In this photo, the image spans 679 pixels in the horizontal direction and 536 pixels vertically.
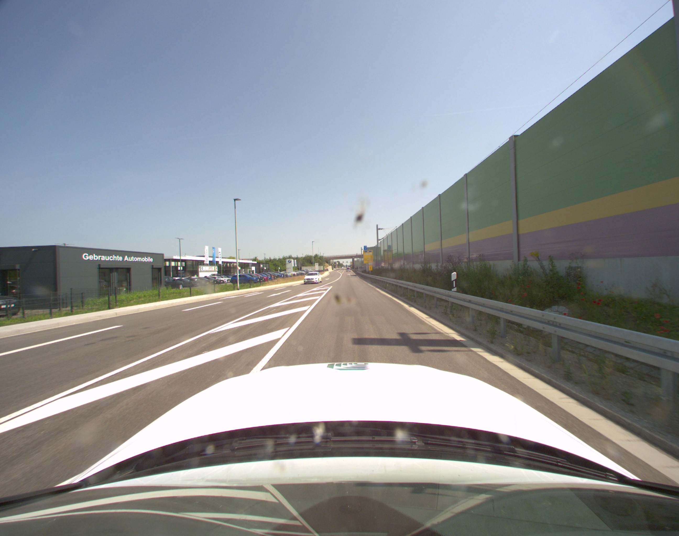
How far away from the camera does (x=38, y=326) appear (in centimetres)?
866

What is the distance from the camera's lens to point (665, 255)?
16.7ft

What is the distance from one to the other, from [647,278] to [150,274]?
31520mm

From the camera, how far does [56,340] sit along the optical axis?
6.77 meters

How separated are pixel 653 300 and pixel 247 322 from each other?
9.61m

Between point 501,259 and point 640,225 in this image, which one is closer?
point 640,225

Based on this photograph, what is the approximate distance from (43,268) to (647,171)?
2861 cm

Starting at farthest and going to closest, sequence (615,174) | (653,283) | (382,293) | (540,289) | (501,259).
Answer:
(382,293) > (501,259) > (540,289) > (615,174) > (653,283)

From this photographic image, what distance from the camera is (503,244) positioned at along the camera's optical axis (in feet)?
33.6

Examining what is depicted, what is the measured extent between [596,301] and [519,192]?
5094 mm

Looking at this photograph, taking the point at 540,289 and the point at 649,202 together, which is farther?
the point at 540,289

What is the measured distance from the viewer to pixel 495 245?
35.5ft

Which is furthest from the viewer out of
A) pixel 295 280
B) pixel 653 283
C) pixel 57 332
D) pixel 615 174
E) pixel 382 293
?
pixel 295 280

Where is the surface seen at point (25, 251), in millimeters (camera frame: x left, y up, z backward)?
(20850, 951, -16587)

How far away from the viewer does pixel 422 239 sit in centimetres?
2113

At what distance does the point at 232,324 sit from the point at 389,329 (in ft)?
14.7

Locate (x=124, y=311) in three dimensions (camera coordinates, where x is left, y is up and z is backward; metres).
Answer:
(10.04, -2.04, -11.60)

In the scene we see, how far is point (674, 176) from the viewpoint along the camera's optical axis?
4.91 m

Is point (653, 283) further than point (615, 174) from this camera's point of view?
No

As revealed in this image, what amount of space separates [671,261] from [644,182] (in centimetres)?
172

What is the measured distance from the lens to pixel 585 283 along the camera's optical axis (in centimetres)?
664

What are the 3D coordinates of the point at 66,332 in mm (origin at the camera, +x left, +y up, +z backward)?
(8378, -1968, -7656)

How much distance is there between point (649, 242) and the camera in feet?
17.6
